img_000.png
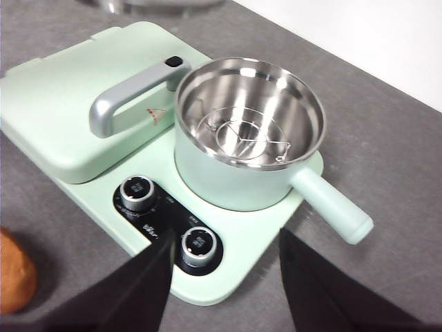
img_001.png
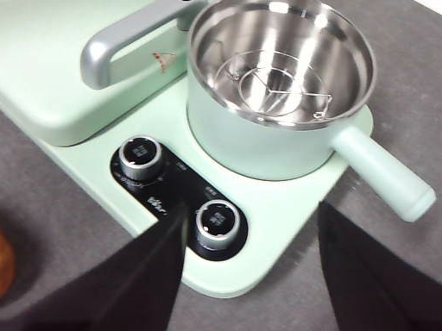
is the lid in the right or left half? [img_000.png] left
